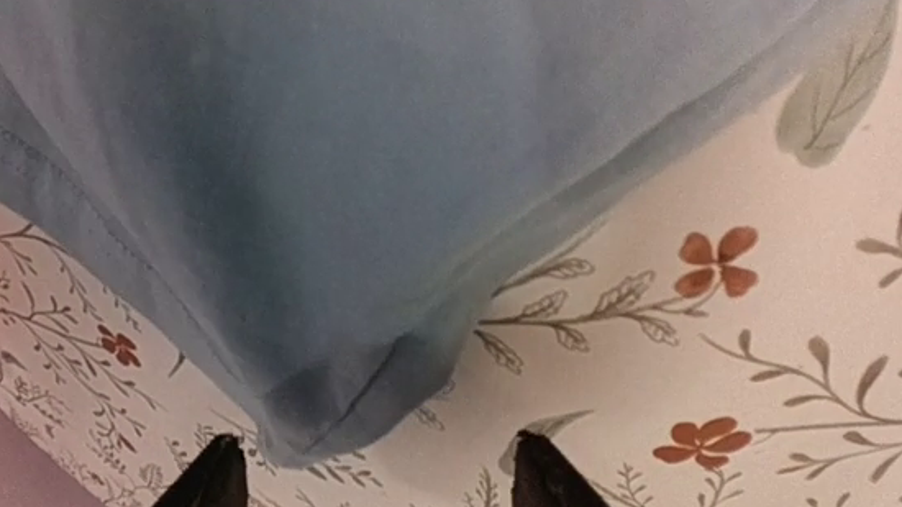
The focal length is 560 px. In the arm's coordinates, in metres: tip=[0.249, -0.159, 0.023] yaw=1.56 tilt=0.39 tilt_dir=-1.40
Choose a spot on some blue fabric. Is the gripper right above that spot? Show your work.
Blue fabric: pixel (309, 58)
Spot straight below the gripper: (399, 421)
Offset right in the image: about -0.019 m
Offset up in the image: about 0.067 m
Image right, in the arm's axes = (cos(yaw), sin(yaw)) = (cos(1.56), sin(1.56)) = (0.011, 1.000)
Image up, in the arm's axes = (-sin(yaw), cos(yaw)) = (-1.000, 0.011)
Move = offset right * image right + offset up * image up = -0.019 * (0.011, 1.000) + 0.067 * (-1.000, 0.011) = (-0.067, -0.018) m
New position = tip + move = (0.249, -0.159) + (-0.067, -0.018) = (0.182, -0.177) m
Length of the move = sqrt((-0.067)^2 + (-0.018)^2) = 0.069 m
Lined up (within 0.02 m)? 0.069 >= 0.02, so no
